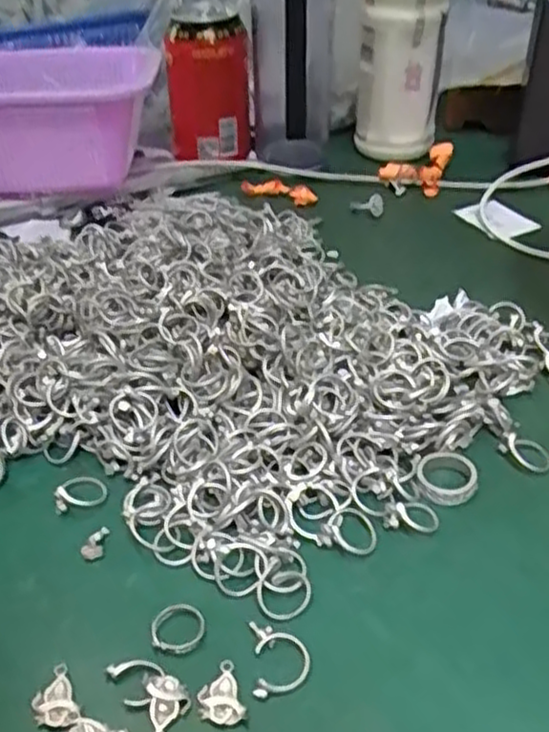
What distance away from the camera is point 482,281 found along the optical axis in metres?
0.499

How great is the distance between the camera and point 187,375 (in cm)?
36.8

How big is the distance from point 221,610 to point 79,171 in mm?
568

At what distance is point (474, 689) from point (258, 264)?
27.9 cm

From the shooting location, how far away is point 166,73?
601mm

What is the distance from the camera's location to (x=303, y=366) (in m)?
0.377

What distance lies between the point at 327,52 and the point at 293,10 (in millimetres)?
50

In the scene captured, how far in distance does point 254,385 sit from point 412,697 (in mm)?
163

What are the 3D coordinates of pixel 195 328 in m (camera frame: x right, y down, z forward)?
(-0.041, -0.019, 0.386)

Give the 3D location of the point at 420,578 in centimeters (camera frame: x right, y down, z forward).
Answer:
(6.0, 8.7, 29.8)

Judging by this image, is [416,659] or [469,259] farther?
[469,259]

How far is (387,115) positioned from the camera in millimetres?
615

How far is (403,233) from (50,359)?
0.300 meters

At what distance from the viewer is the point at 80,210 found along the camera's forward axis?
55.1cm

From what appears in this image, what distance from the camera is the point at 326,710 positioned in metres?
0.251

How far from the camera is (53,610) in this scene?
11.42 inches

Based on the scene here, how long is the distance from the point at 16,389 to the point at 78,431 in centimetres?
4.0

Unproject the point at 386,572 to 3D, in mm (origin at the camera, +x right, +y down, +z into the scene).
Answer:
(46, 85, 301)

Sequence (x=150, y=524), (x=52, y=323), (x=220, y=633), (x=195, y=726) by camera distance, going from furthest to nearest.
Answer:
(x=52, y=323) → (x=150, y=524) → (x=220, y=633) → (x=195, y=726)

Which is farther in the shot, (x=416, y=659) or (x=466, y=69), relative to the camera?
(x=466, y=69)

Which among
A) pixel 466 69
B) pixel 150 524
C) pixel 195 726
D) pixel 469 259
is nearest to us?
pixel 195 726

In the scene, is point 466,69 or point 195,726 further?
point 466,69

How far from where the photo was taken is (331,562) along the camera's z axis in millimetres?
304
